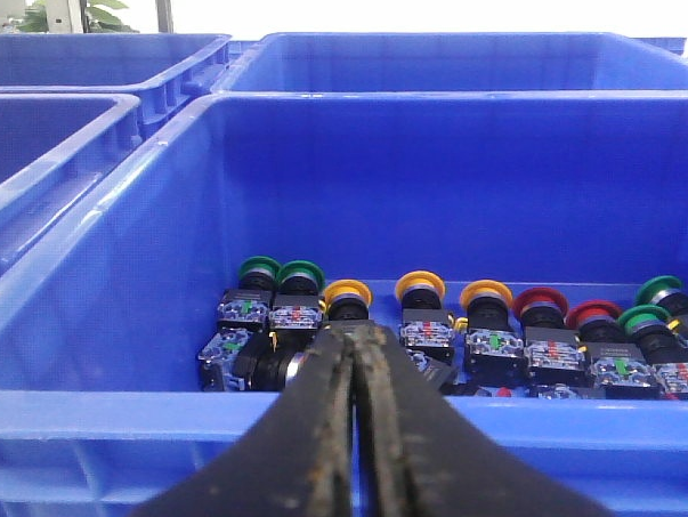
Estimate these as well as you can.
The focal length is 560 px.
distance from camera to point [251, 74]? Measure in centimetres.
52.6 cm
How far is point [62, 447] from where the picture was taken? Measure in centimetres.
15.2 cm
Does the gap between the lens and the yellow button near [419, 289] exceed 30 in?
no
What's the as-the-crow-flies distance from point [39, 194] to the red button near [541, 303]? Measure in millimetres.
318 mm
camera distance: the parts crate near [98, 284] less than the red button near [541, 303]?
yes
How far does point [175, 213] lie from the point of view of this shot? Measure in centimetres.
32.4 cm
